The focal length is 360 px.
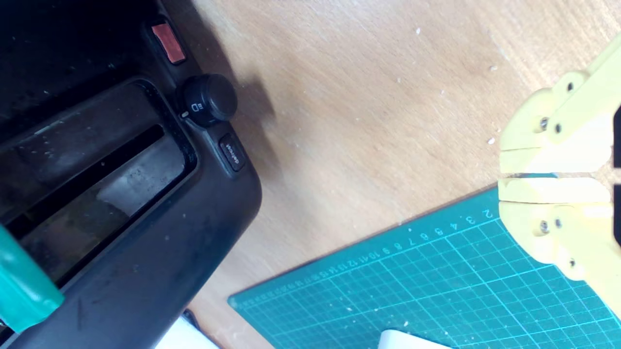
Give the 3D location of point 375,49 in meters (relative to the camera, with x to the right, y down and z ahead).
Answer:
(0.054, -0.093, 0.255)

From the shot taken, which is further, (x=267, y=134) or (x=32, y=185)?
(x=267, y=134)

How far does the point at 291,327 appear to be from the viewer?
0.499 meters

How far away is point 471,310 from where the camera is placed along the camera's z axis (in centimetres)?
35.0

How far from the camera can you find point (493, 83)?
0.237m

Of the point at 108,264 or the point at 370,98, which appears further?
the point at 370,98

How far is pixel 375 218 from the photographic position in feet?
1.114

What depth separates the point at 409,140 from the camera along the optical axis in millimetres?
283

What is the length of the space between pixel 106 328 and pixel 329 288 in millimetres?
270

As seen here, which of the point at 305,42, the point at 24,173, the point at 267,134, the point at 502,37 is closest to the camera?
the point at 24,173

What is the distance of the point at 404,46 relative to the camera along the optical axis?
24.7cm

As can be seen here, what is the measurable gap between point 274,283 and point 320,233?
0.123 metres

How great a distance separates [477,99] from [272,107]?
0.163 meters

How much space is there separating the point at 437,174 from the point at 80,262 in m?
0.251

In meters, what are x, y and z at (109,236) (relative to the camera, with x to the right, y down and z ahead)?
(-0.107, 0.032, 0.203)

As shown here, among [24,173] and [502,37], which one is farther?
[502,37]

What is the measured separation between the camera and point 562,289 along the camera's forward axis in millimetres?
297

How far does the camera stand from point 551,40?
211mm

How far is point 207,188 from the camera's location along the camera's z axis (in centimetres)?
26.7

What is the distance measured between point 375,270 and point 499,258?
0.116m

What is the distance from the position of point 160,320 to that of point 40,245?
8.4cm

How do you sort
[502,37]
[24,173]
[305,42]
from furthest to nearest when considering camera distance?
1. [305,42]
2. [502,37]
3. [24,173]

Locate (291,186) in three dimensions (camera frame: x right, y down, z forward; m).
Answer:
(-0.009, 0.006, 0.363)
